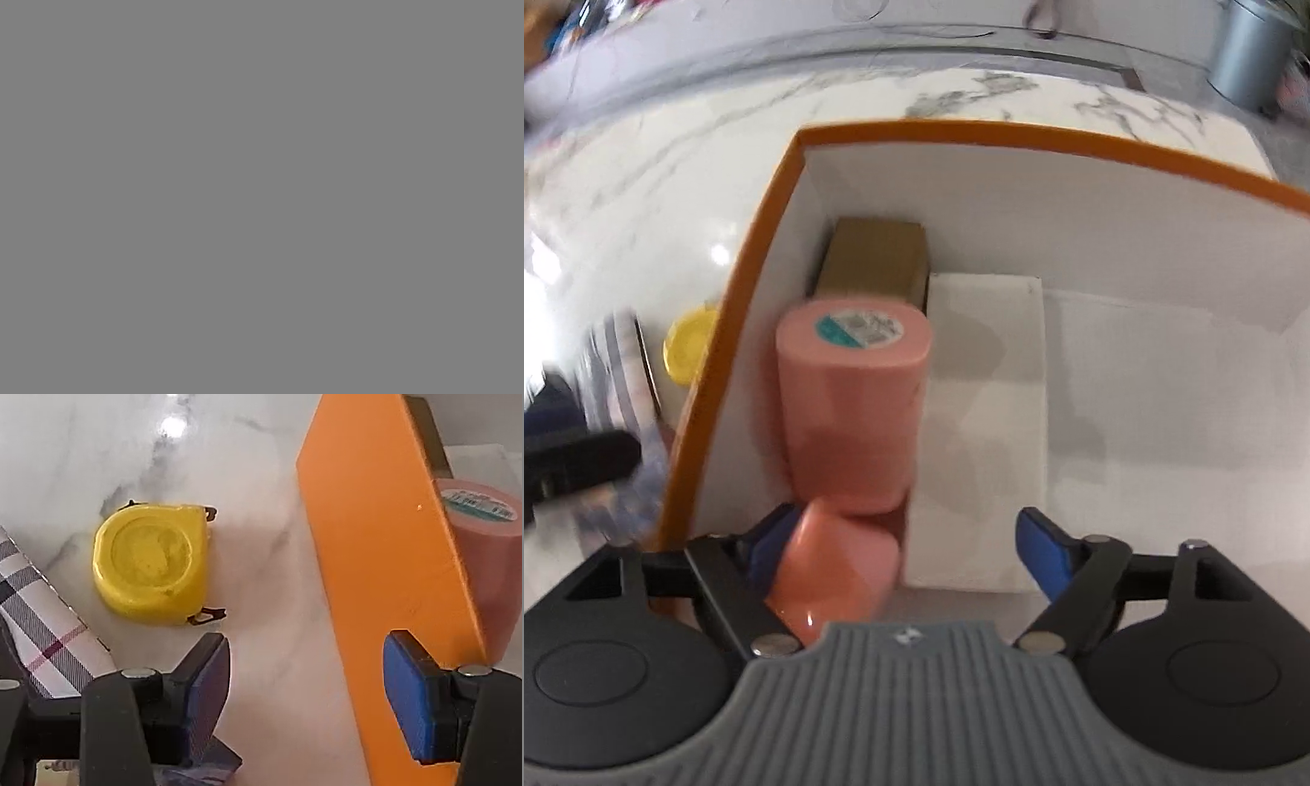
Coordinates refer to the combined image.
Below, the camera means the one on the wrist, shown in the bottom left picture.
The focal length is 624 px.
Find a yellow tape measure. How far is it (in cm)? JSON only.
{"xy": [151, 564], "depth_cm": 25.9}
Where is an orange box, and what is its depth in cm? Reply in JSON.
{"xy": [371, 516], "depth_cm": 23.5}
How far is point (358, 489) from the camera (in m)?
0.245
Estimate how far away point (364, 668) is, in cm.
25.3
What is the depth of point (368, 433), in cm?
23.2
